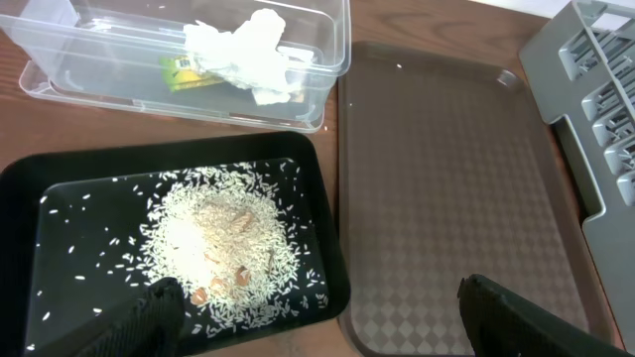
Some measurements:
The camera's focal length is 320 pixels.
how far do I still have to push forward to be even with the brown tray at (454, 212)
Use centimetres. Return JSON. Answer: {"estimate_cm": 25.2}
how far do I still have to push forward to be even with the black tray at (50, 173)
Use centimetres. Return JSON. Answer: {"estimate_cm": 19.3}
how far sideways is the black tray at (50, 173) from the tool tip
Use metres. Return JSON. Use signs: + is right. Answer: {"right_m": -0.247}
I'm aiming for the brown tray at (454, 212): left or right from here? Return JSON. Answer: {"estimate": "right"}
